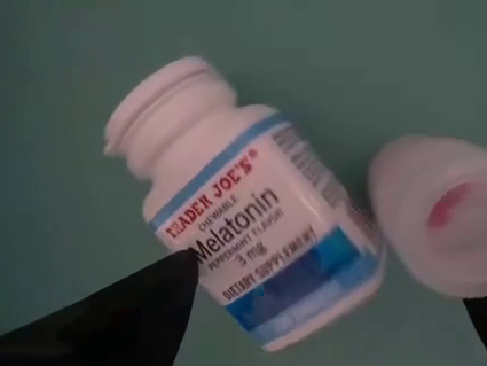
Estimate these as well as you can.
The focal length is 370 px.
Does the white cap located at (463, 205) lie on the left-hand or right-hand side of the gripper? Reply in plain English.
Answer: Right, judging by the image.
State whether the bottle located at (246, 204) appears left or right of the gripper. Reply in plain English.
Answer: Left, as far as I can tell.
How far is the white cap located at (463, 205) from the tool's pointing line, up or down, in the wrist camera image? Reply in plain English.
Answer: 2.7 cm up.
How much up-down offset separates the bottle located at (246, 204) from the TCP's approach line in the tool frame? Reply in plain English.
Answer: Shift 2.0 cm up to line up.
